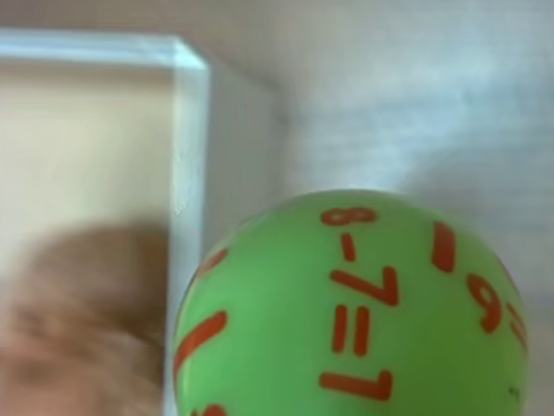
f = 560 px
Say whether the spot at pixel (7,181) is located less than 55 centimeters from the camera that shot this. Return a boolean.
true
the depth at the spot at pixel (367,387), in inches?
2.5
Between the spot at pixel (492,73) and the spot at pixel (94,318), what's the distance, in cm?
20.6
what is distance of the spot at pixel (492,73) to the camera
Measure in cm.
26.2
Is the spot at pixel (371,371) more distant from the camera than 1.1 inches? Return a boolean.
true
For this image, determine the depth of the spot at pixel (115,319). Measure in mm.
220
